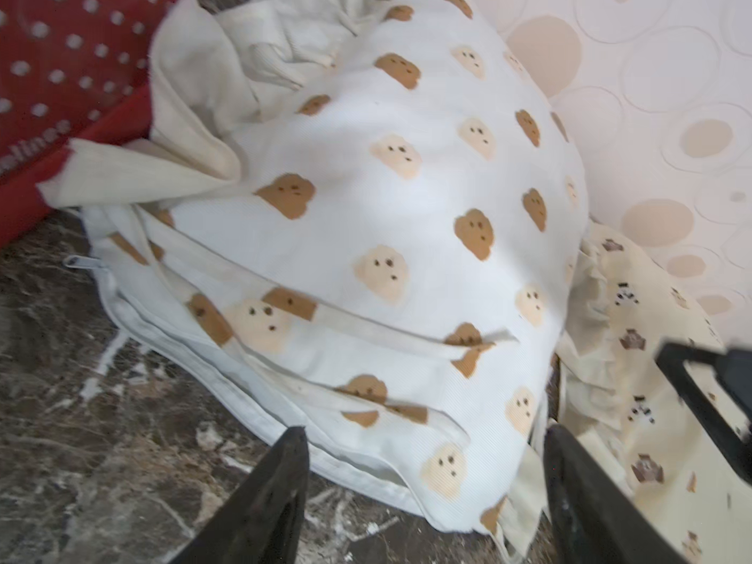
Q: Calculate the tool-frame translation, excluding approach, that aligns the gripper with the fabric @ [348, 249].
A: left: 51 mm, then down: 23 mm
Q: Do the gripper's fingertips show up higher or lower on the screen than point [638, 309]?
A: lower
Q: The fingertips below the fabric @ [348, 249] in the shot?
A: yes
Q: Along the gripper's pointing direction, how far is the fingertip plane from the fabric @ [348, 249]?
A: 148 mm
